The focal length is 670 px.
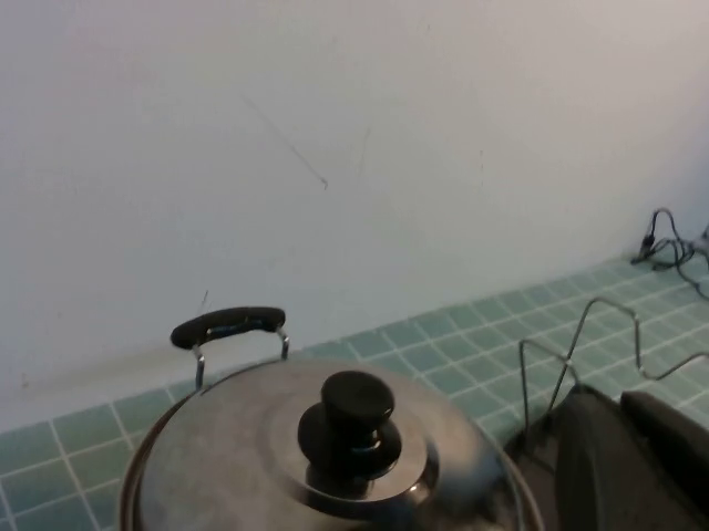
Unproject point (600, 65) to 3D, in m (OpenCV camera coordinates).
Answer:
(0.281, -0.235, 0.760)

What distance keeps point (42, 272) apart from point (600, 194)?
0.703m

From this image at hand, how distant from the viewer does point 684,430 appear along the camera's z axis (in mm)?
96

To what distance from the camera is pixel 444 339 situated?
2.582 feet

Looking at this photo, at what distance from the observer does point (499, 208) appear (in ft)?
2.601

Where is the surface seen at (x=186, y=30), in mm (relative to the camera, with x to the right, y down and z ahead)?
(-115, -172, 474)

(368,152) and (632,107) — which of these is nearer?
(368,152)

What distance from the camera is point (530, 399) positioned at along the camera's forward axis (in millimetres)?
710

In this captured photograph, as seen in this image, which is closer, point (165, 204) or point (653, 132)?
point (165, 204)

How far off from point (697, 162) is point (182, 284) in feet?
2.659

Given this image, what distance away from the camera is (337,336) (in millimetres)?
746

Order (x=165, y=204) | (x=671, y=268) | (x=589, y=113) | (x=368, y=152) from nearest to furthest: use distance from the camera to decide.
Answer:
(x=165, y=204)
(x=368, y=152)
(x=589, y=113)
(x=671, y=268)

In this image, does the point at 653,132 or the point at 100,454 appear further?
the point at 653,132

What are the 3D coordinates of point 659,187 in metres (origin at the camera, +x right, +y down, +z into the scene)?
(0.453, -0.128, 0.990)

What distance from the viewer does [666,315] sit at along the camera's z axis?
0.921 m

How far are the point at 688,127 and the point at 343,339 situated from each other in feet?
1.930

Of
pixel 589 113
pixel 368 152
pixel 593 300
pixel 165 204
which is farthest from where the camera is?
pixel 593 300

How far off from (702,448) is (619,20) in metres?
0.754

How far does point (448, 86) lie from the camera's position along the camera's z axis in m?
0.643

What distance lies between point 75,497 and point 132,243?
19.9 cm

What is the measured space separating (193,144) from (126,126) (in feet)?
0.177

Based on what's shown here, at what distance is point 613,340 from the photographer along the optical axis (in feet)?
2.769

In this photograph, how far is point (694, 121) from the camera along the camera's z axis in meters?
0.944
